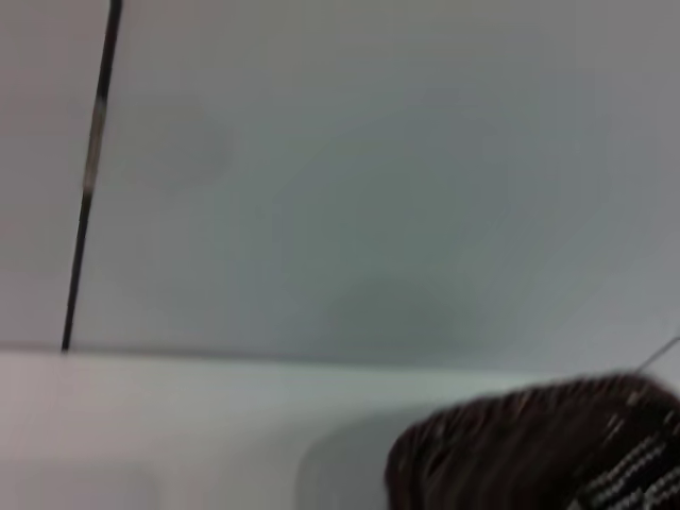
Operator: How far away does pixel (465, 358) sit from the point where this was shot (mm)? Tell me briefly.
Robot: Looks like 451 mm.
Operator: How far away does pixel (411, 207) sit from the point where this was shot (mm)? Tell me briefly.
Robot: Looks like 342 mm.
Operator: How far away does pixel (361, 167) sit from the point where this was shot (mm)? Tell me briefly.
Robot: Looks like 320 mm.
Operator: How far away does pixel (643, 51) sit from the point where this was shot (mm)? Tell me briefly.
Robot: Looks like 283 mm.
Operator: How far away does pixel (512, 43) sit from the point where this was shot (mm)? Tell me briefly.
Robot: Looks like 279 mm.
